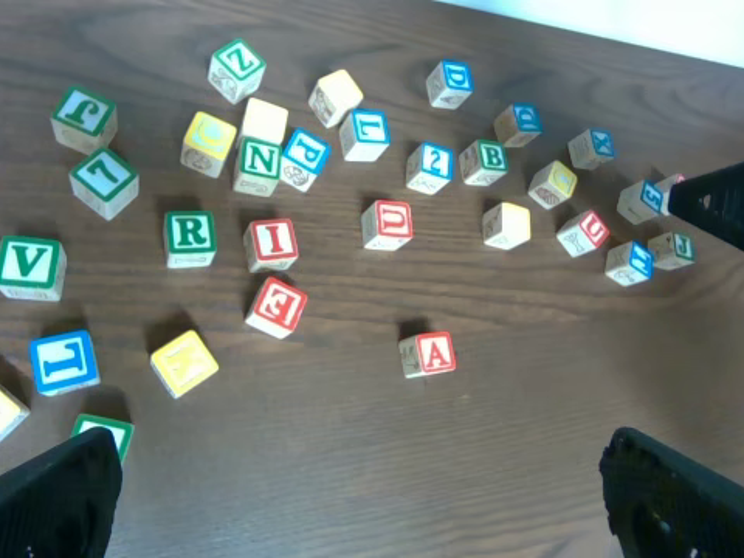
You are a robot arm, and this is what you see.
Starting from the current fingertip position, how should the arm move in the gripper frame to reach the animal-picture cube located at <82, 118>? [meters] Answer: That's 0.178 meters to the left, 0.023 meters up and 0.266 meters forward.
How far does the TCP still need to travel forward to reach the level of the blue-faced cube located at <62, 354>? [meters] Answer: Roughly 0.165 meters.
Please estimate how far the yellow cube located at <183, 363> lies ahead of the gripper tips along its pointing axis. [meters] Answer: I'd say 0.182 meters.
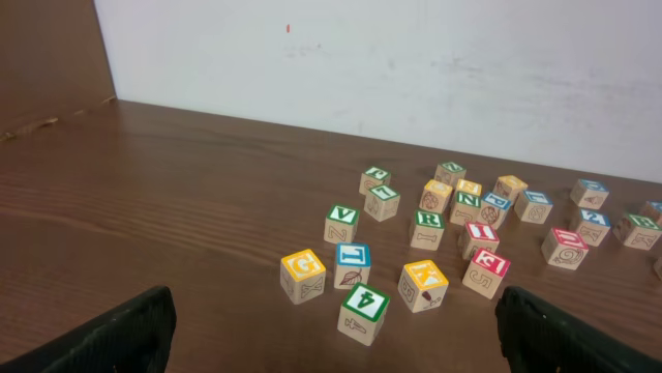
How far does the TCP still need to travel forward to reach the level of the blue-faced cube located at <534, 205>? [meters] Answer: Roughly 0.296 meters.
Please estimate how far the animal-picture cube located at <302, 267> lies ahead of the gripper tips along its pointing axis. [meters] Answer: I'd say 0.157 meters.
